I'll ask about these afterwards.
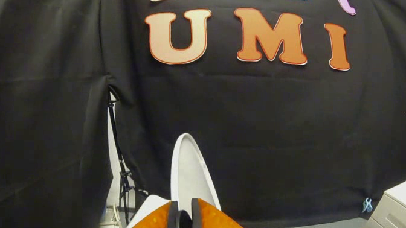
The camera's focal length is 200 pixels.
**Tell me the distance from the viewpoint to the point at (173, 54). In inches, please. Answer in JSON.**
{"answer_in": 40.3}

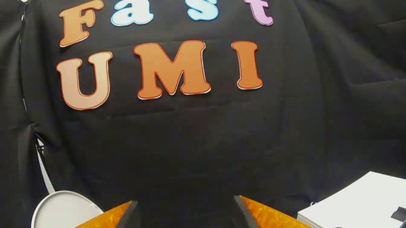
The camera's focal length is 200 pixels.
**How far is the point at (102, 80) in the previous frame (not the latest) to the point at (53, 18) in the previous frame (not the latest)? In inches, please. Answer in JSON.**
{"answer_in": 20.3}

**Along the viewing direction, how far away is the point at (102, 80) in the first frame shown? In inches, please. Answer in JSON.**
{"answer_in": 40.3}

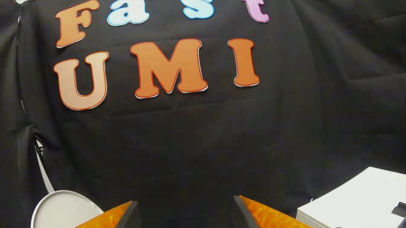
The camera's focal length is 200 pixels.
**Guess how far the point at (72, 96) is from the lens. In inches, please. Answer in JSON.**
{"answer_in": 37.7}

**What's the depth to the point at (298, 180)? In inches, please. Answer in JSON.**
{"answer_in": 49.0}

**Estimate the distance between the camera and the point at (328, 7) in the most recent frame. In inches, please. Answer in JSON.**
{"answer_in": 38.3}

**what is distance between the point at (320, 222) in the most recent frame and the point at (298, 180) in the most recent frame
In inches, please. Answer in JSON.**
{"answer_in": 33.4}

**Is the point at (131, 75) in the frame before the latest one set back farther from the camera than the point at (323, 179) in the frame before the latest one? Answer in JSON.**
{"answer": false}

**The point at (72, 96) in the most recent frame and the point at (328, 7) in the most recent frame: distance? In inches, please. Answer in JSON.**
{"answer_in": 70.7}

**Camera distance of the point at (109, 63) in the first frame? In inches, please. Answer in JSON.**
{"answer_in": 41.0}

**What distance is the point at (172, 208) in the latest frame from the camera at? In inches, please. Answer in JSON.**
{"answer_in": 45.3}

